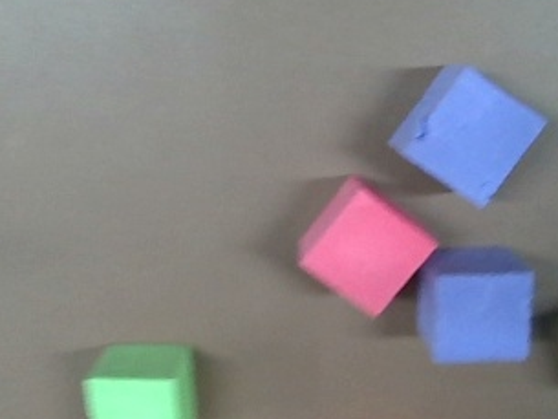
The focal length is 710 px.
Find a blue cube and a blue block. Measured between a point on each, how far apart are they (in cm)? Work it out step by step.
Blue cube: at (474, 313), depth ≈ 44.1 cm
Blue block: at (465, 134), depth ≈ 41.6 cm
Gap across the image ≈ 10.8 cm
Depth gap = 44.1 - 41.6 = 2.5 cm
Straight-line distance = √(gap across the image² + depth gap²) = √(10.8² + 2.5²) = 11.1 cm
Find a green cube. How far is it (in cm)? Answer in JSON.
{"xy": [141, 385], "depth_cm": 47.2}
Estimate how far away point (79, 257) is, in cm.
51.0
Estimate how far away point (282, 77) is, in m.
0.470
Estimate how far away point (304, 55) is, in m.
0.465
